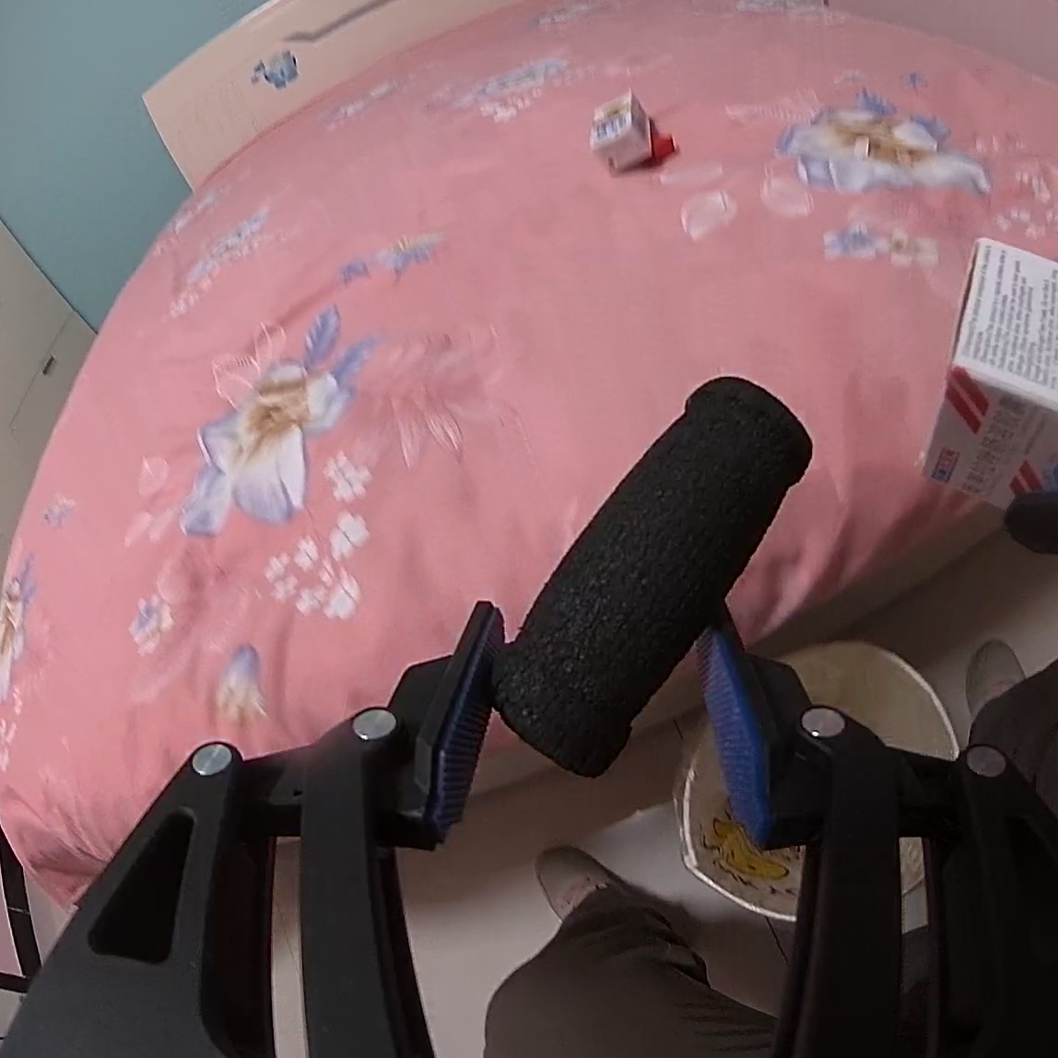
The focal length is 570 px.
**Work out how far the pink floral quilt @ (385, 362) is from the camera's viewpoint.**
About 0.408 m from the camera.

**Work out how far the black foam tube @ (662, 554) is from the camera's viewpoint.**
About 0.104 m from the camera.

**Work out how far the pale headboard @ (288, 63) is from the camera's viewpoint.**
About 1.355 m from the camera.

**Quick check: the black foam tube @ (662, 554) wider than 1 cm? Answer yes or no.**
Yes

